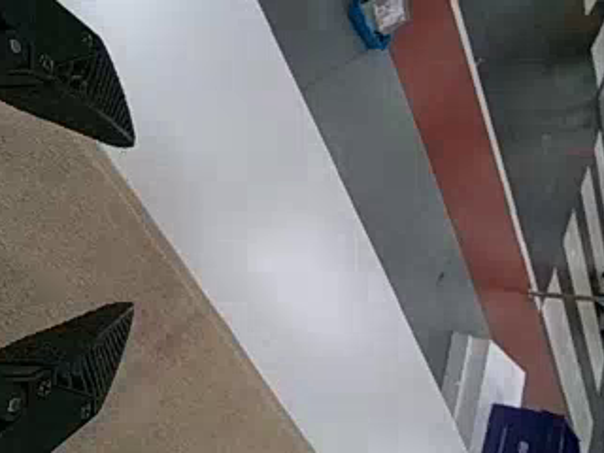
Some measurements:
1. What's the distance between the spot at (427,323) and the spot at (452,48)?
1: 3.48 m
2: 0.34 m
3: 1.61 m
4: 0.74 m
3
2. Give me the depth of the spot at (129,202).
1: 0.26 m
2: 0.18 m
1
3. How much further from the camera does the spot at (559,231) appear to be than the spot at (414,261)?
1: 1.85 m
2: 2.77 m
1
4. Okay, the spot at (546,204) versus the spot at (452,48): which one's closer to the camera?
1: the spot at (452,48)
2: the spot at (546,204)
1
5. Tell me how much more distant the spot at (427,323) is than the spot at (142,255).
1: 1.88 m
2: 3.67 m
1
6. How distant is the spot at (414,261) from the spot at (129,202)?
1: 3.39 m
2: 1.93 m
3: 10.51 m
4: 5.97 m
2
